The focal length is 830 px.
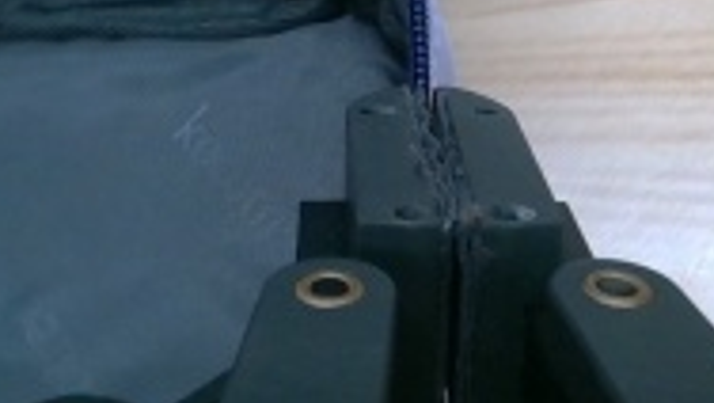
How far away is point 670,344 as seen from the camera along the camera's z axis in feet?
0.218

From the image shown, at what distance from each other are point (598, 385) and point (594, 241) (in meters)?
0.082

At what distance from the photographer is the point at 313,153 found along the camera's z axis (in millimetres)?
154

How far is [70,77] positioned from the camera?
0.563ft

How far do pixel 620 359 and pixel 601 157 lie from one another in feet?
0.286

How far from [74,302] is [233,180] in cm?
3.5

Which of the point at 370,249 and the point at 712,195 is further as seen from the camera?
the point at 712,195

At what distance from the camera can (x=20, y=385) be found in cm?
13.8

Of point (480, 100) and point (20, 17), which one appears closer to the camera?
point (480, 100)

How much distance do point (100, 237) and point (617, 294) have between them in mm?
106

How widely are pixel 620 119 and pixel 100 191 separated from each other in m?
0.099

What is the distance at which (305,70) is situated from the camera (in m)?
0.163

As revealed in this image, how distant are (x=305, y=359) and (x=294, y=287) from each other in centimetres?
1.0

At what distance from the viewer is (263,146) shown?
15.8 cm

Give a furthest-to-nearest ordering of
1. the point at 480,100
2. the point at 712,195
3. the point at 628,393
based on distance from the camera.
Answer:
1. the point at 712,195
2. the point at 480,100
3. the point at 628,393

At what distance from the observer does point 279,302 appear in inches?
2.82

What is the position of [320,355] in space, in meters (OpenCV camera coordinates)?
(-0.003, 0.012, 0.065)

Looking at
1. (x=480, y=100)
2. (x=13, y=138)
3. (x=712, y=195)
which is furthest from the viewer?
(x=13, y=138)

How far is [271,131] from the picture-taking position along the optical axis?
0.160m

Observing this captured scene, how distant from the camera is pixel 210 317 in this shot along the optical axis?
0.453 ft

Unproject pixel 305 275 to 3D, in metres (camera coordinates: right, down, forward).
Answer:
(-0.005, 0.007, 0.076)

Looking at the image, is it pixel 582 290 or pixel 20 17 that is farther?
pixel 20 17

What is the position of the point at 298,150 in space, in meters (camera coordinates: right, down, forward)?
(-0.011, -0.010, 0.155)
